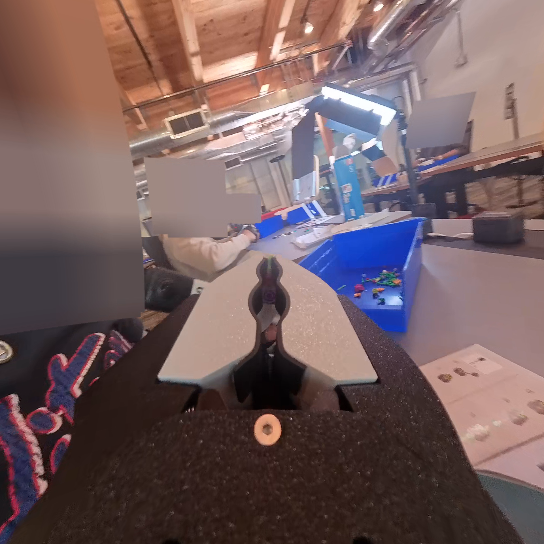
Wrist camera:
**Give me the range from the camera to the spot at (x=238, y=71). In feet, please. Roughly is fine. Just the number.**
14

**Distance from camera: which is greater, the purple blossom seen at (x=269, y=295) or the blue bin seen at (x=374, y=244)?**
blue bin

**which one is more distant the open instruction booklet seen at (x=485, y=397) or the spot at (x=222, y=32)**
spot at (x=222, y=32)

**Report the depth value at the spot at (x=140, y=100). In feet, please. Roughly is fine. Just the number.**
13

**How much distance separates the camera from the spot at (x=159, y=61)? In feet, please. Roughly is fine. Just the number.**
11

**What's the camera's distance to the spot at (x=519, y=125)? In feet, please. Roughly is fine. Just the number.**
12

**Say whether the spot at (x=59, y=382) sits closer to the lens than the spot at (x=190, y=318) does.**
no

